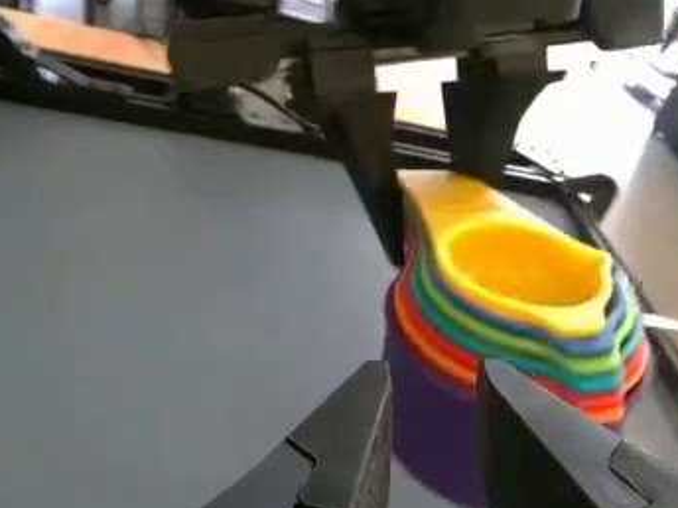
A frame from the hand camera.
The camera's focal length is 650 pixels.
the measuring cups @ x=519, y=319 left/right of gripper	Right.
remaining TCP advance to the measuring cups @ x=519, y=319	0.065 meters.
